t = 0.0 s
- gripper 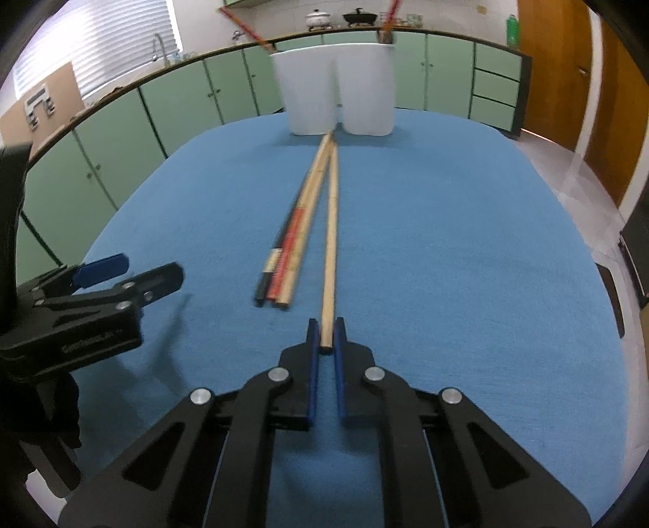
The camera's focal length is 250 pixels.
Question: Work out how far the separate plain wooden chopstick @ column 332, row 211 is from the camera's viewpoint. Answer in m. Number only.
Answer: 0.186

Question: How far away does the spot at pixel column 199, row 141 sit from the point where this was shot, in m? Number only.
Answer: 0.377

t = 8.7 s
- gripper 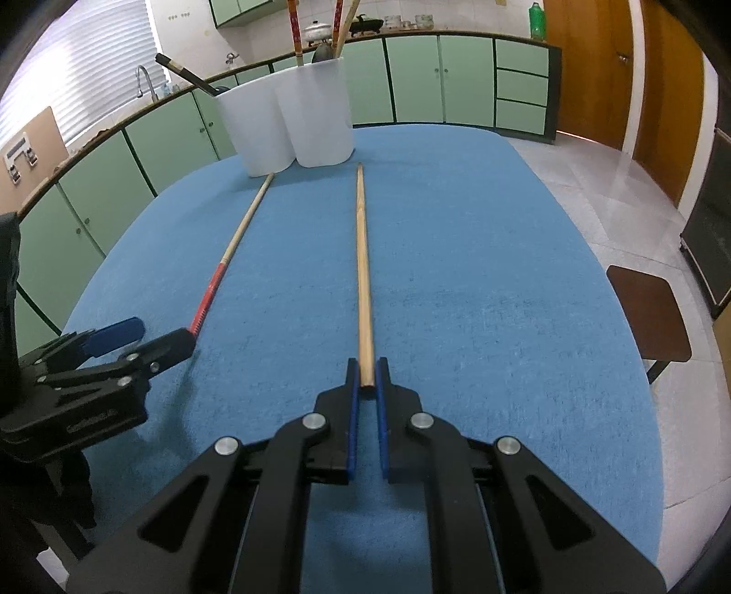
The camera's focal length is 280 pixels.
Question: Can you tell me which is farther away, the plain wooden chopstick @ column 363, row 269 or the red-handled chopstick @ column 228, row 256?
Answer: red-handled chopstick

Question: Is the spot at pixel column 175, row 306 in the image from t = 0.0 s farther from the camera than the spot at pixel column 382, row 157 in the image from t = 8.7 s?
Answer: no

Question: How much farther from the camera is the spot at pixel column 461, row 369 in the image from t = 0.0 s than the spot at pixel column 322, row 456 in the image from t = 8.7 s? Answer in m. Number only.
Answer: 0.042

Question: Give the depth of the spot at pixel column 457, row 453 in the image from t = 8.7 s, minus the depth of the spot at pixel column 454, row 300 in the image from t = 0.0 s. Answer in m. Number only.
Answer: -0.071

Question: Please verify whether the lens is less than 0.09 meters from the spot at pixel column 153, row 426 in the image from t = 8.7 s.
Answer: no

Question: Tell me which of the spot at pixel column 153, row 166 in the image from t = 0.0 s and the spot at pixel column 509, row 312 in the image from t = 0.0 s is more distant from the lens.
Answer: spot at pixel column 153, row 166 in the image from t = 0.0 s

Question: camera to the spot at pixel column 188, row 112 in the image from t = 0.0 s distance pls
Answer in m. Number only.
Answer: 1.134

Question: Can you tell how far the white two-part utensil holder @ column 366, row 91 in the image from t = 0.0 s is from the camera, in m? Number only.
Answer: 0.231

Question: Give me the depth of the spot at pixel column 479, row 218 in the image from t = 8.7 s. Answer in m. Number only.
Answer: 0.194

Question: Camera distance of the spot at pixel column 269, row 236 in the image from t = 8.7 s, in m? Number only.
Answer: 0.218

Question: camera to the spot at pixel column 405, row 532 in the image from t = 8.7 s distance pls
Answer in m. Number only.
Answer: 0.082

